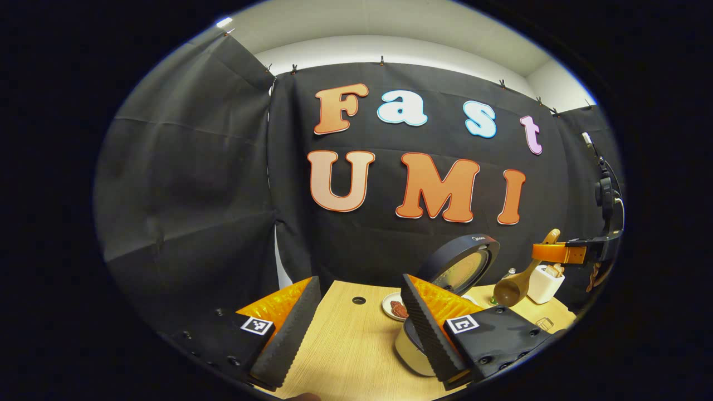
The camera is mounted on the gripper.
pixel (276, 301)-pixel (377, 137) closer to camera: Pixel (276, 301)
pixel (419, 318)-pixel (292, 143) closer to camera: Pixel (419, 318)
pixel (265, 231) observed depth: 32 inches
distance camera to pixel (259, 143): 30 inches
